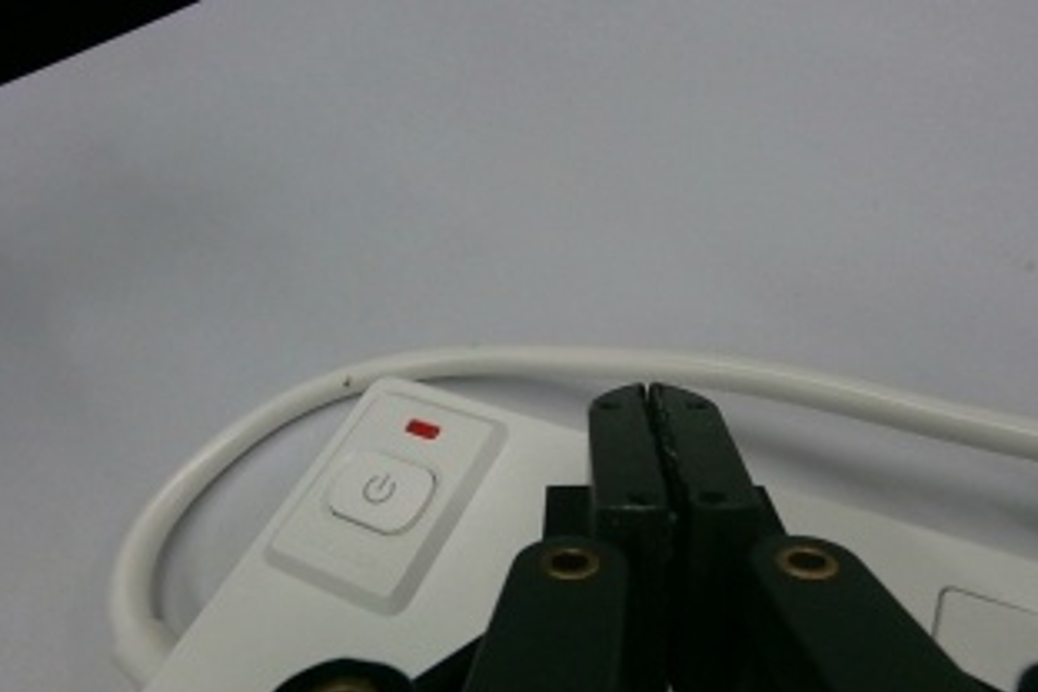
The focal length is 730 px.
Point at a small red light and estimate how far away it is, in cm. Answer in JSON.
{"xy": [427, 430], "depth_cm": 12.9}
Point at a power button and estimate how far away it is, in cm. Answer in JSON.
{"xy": [380, 487], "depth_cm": 12.2}
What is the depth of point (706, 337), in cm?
16.9
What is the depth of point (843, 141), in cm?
20.9
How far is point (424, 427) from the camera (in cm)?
12.9
